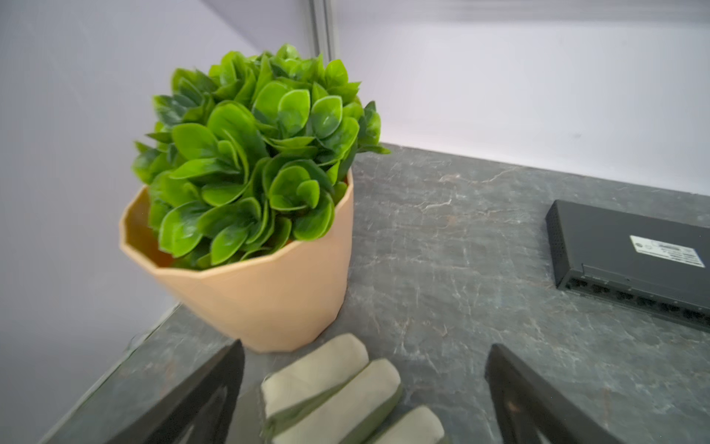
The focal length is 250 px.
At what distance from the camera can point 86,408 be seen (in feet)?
0.615

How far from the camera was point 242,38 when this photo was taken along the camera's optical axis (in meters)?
0.292

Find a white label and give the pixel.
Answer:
(667, 252)

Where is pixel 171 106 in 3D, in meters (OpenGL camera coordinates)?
(-0.094, 0.052, -0.124)

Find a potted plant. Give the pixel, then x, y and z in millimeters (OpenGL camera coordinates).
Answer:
(253, 161), at (-49, 25, -116)

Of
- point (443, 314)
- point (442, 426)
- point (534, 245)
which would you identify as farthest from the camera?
point (534, 245)

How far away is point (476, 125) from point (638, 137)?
202 millimetres

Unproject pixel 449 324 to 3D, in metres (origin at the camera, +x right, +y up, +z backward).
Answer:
(0.077, -0.086, -0.216)

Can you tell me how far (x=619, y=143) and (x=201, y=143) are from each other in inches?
19.68

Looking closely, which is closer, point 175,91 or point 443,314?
point 175,91

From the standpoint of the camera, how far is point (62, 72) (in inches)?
6.46

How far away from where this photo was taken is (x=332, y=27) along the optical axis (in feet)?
1.332

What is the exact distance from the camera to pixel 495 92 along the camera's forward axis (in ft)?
1.225

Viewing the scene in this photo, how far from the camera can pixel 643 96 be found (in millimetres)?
315

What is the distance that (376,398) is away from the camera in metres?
0.168

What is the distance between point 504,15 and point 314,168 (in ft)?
1.220

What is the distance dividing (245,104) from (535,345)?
0.847ft

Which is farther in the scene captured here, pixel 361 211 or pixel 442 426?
pixel 361 211

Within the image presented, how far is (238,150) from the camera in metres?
0.107
